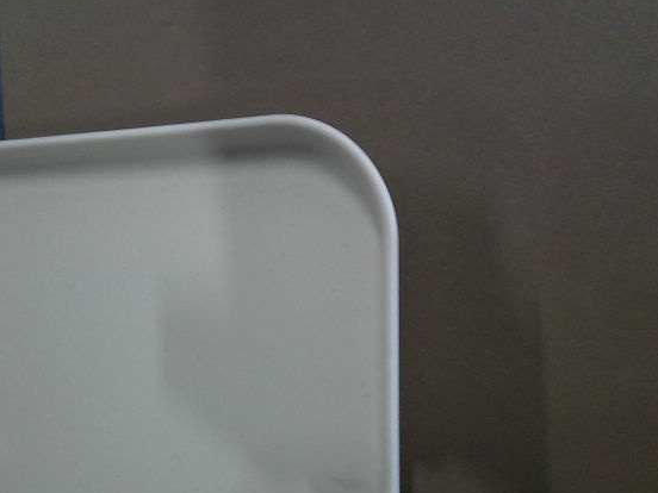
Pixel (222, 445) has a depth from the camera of 199 millimeters.
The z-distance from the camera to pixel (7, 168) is 228 millimeters.
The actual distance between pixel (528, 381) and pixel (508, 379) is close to 7 millimeters.
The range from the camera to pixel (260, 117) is 195 millimeters.
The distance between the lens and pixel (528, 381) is 192 millimeters.
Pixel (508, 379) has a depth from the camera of 194 millimeters.
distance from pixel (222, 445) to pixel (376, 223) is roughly 98 millimeters
